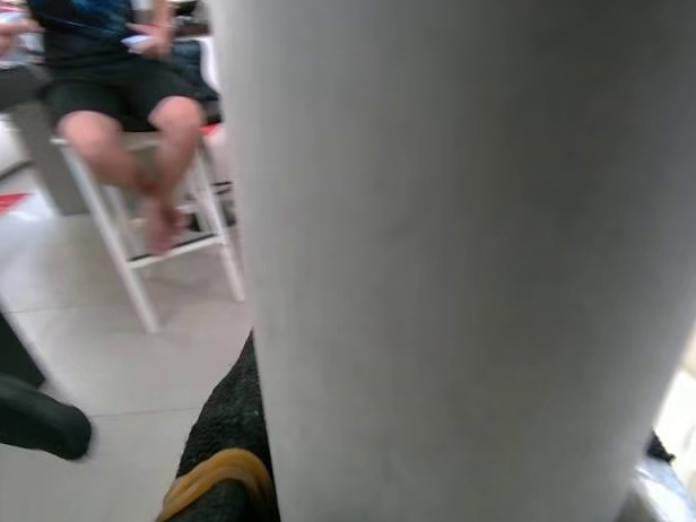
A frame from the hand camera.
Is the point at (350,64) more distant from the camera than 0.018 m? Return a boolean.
True
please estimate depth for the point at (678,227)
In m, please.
0.045 m.
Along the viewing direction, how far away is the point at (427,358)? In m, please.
0.051 m.
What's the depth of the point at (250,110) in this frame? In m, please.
0.051 m.
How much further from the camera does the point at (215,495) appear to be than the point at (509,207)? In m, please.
0.020 m.
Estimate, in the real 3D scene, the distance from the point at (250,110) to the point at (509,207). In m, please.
0.030 m.
